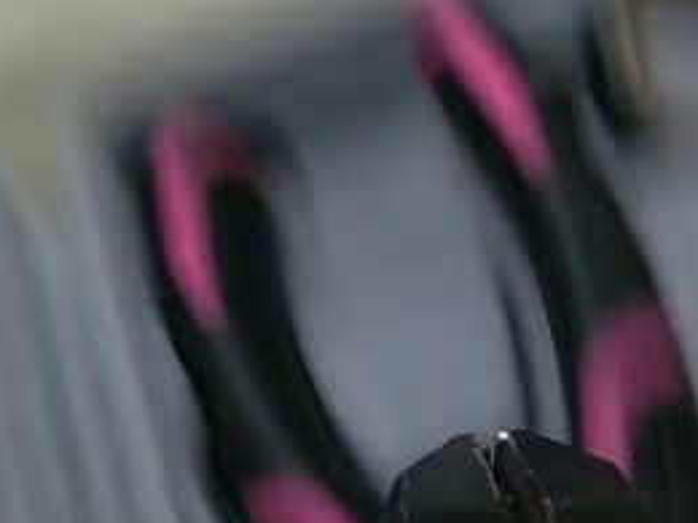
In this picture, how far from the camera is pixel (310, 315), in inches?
5.5 in.
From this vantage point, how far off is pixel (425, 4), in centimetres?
15.4 cm.
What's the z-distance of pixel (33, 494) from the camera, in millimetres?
124 mm.
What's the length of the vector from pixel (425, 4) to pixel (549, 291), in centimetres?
4.8 cm.
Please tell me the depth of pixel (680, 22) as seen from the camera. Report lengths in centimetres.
15.0 cm.
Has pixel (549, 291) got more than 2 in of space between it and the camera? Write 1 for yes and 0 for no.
1
